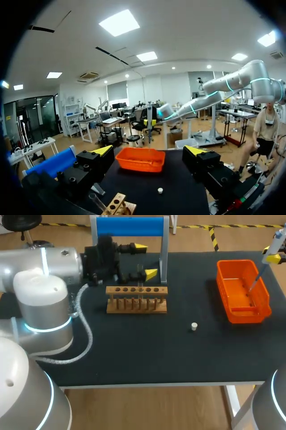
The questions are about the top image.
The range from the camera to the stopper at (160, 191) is 30.6 cm.
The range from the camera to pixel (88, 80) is 401.8 cm.
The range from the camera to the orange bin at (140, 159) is 62.1 cm.
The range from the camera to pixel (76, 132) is 348.9 cm.
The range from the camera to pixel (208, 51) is 217.5 cm.
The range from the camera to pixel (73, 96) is 355.8 cm.
